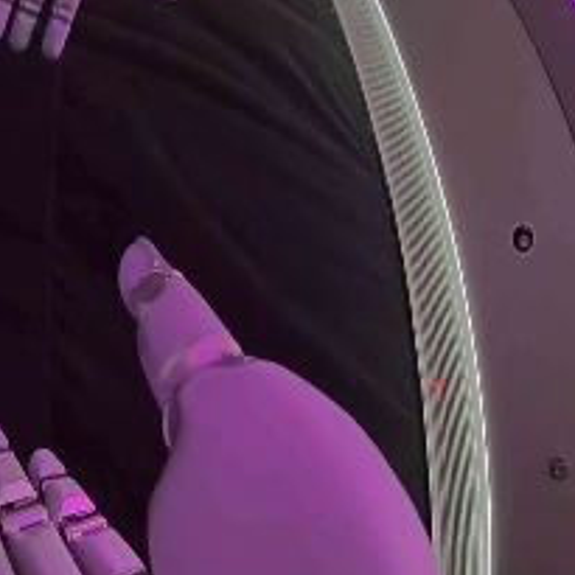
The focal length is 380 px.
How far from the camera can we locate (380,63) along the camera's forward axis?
175.4cm

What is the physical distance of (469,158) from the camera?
1456mm

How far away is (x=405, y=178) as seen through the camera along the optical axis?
161.3 centimetres

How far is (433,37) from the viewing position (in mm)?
1588

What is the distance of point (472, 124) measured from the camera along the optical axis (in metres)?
1.455

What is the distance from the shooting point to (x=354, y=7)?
1881mm

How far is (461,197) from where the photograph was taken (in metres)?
1.463

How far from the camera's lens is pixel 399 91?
5.500 ft

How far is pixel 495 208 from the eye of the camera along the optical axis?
1.373m
